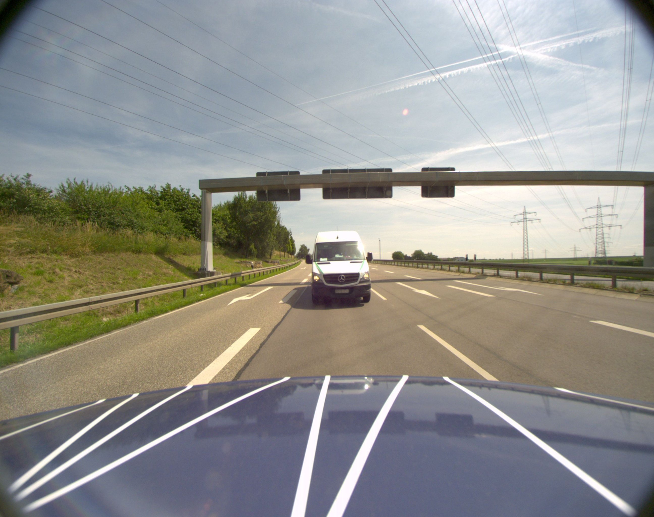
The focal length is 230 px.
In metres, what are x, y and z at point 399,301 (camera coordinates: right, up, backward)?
(2.53, -1.45, -8.22)

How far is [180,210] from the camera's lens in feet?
67.9

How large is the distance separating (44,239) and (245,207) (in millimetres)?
17874

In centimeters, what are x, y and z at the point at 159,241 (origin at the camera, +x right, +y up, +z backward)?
(-1163, 134, -1580)

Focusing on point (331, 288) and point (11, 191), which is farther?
point (11, 191)

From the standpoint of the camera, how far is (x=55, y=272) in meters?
8.01

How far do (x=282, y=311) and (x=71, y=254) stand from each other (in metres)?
9.15

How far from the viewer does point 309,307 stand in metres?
7.68

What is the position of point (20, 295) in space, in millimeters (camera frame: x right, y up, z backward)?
(-8699, -985, -6487)

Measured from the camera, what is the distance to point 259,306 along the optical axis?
820 centimetres

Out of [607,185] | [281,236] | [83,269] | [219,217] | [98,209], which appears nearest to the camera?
[83,269]

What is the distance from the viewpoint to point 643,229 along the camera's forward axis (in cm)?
1462

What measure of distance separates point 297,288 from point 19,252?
10.1 m

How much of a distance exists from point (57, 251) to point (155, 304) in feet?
13.1

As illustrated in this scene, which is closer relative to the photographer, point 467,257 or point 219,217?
point 467,257

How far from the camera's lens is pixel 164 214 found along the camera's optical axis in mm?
17521

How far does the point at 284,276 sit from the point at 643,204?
2534cm

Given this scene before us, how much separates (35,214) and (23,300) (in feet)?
18.2

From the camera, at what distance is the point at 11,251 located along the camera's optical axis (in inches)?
300

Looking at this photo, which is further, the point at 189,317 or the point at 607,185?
the point at 607,185

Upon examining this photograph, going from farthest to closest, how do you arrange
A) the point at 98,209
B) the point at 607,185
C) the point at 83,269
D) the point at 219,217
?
1. the point at 219,217
2. the point at 607,185
3. the point at 98,209
4. the point at 83,269

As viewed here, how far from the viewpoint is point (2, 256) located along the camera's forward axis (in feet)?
24.1

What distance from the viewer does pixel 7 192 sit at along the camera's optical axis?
8.98 metres
